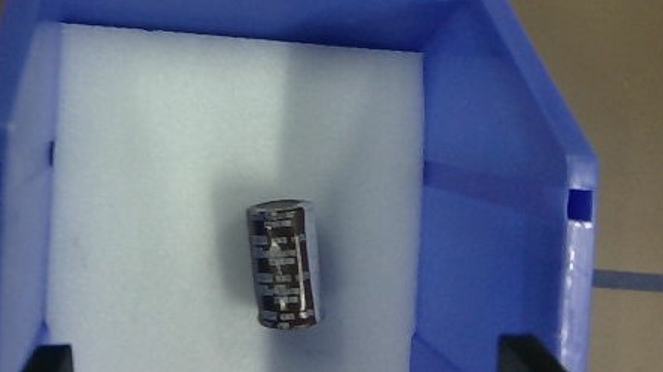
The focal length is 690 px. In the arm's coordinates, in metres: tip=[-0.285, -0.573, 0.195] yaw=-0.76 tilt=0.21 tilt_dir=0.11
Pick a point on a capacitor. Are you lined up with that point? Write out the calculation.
Capacitor: pixel (282, 243)
Spot straight below the gripper: (207, 246)
Offset right in the picture ≈ 0.031 m
Offset up in the picture ≈ 0.004 m
Picture right, in the arm's axes = (cos(yaw), sin(yaw)) = (cos(-0.76), sin(-0.76)) = (0.725, -0.689)
Picture up, in the arm's axes = (-sin(yaw), cos(yaw)) = (0.689, 0.725)
Move = offset right × picture right + offset up × picture up = 0.031 × (0.725, -0.689) + 0.004 × (0.689, 0.725) = (0.025, -0.018) m
New position = tip + move = (-0.285, -0.573) + (0.025, -0.018) = (-0.260, -0.591) m
Length of the move = √(0.025² + (-0.018)²) = 0.031 m
Lined up (within 0.02 m)? 0.031 ≥ 0.02, so no
